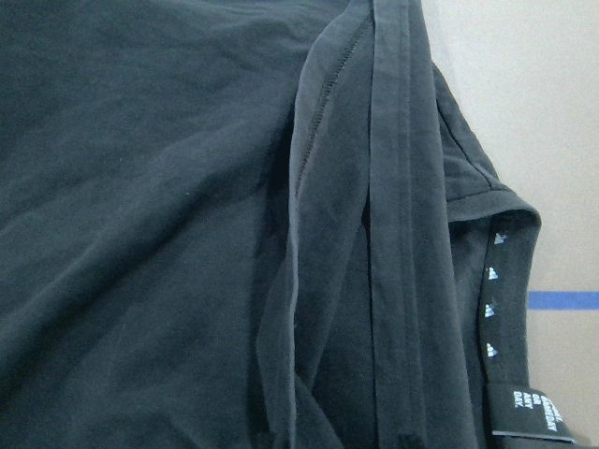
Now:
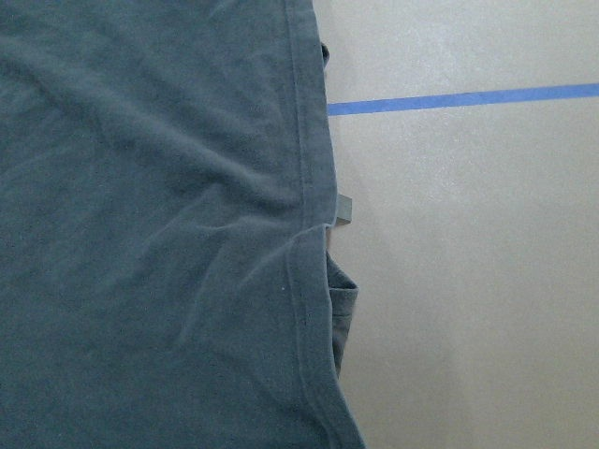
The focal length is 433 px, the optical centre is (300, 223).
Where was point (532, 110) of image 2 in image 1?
out of view
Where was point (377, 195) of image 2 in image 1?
out of view
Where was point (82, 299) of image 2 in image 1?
out of view
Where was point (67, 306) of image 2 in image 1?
out of view
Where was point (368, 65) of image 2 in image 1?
[586, 240]
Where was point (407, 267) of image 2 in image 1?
out of view
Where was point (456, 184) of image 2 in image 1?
out of view
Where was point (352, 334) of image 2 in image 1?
out of view
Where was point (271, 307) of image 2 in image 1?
out of view
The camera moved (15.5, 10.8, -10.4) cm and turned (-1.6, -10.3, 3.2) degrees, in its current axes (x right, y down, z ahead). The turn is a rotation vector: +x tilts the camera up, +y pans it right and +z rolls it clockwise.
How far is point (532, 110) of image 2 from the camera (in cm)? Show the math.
Same point in image 1: out of view, so can't triangulate
Estimated depth: about 28.7 cm
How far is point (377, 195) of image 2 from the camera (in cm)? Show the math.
Same point in image 1: out of view, so can't triangulate
Estimated depth: about 28.2 cm
